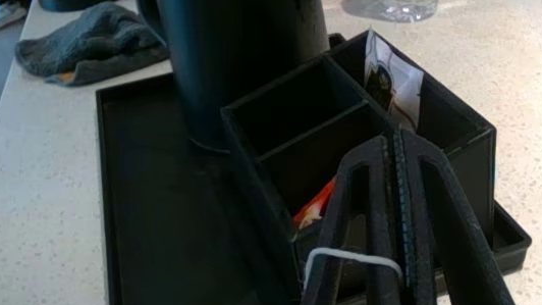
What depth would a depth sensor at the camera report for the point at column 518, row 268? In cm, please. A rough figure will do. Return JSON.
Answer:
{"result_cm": 37}
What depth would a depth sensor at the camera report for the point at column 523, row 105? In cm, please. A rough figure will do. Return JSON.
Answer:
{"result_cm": 52}
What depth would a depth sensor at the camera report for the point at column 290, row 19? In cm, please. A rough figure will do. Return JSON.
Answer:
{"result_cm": 48}
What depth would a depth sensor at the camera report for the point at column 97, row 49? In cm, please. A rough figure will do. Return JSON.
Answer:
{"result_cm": 72}
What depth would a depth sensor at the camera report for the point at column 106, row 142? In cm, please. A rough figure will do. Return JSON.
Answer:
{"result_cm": 58}
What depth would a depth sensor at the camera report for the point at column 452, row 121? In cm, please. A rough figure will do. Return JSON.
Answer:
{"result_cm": 36}
